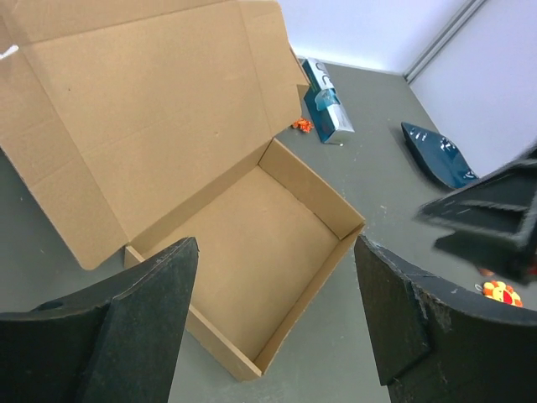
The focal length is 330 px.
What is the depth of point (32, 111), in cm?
24.4
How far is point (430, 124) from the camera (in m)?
0.834
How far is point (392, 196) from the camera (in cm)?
62.5
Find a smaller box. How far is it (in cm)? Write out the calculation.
Pixel: (332, 123)
Endpoints: (308, 108), (337, 95)
Span in pixels = sqrt((337 - 308)^2 + (108 - 95)^2) = 32 px
Actual span: about 6.1 cm
Depth = focal length * actual span / span in pixels = 330 * 6.1 / 32 = 62.9 cm
